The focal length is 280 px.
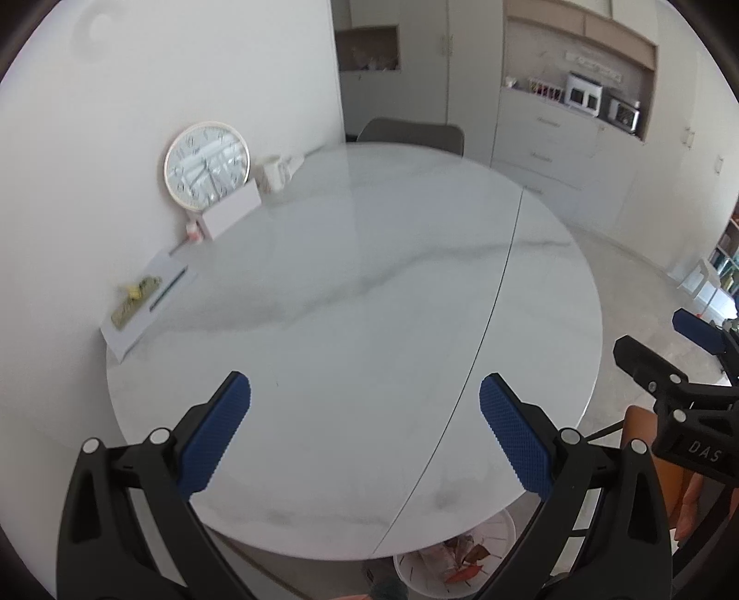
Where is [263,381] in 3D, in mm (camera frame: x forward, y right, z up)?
(381, -144, -112)

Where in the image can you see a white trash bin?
[501,531]

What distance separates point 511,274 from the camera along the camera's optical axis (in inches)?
18.50

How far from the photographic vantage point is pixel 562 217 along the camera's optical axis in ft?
6.101

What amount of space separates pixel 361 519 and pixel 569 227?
7.754ft

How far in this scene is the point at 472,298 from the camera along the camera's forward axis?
443 mm

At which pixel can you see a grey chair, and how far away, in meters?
(411, 132), 0.996 meters

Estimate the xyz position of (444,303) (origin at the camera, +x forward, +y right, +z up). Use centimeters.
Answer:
(44.3, 12.7, 0.1)

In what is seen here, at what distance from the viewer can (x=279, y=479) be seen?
0.940 feet

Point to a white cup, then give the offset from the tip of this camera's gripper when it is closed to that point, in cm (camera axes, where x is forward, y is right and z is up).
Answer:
(273, 173), offset (63.7, -27.6, 42.7)

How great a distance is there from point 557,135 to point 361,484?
2.296 meters

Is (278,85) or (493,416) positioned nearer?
(493,416)

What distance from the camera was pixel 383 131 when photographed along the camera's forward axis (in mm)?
1044

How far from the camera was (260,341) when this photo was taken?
1.407ft

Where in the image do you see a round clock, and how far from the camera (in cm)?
(207, 164), 62.5 cm

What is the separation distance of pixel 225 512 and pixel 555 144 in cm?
245.3

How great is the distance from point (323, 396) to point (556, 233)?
0.605 meters

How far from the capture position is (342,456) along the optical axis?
0.304 meters

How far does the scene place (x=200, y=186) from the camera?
0.636 metres

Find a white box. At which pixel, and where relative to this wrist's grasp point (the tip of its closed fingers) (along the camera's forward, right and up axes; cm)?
(231, 213), offset (55.9, -36.2, 28.1)

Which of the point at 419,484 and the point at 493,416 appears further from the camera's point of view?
the point at 419,484

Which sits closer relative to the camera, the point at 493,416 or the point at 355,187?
the point at 493,416

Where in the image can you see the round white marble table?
(370, 300)
